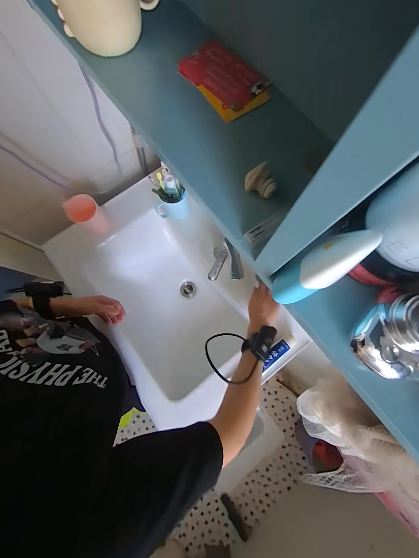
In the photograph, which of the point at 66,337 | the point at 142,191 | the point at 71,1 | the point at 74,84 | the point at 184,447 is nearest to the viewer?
the point at 71,1

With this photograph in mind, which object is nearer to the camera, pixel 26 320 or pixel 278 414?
pixel 26 320

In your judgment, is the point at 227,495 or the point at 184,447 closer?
the point at 184,447

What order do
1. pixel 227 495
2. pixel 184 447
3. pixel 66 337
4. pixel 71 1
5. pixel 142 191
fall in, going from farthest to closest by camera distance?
pixel 227 495
pixel 142 191
pixel 66 337
pixel 184 447
pixel 71 1

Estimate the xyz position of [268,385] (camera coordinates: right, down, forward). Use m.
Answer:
(0.379, 0.684, 1.282)

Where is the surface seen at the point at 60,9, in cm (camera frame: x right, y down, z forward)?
(-13.9, -25.3, 18.6)

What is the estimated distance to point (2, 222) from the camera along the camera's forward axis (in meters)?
0.540

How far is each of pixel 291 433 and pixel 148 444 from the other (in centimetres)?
129.8

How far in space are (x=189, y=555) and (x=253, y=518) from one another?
425 millimetres

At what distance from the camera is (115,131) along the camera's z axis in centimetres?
55.0

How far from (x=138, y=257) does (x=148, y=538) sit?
2.039 feet

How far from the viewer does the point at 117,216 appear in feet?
2.061

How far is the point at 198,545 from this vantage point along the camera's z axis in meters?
1.099

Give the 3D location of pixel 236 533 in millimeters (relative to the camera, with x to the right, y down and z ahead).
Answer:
(142, 1362, 1063)

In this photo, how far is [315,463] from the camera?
110.8cm

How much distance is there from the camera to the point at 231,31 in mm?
293

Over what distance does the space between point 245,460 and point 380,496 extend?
94.8 cm

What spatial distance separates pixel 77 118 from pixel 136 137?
0.471 ft

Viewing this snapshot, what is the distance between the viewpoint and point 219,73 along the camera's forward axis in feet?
0.689

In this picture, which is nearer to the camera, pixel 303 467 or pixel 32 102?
pixel 32 102

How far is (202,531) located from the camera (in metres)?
1.110

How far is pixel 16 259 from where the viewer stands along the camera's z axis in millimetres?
683

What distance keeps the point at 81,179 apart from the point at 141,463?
0.703m
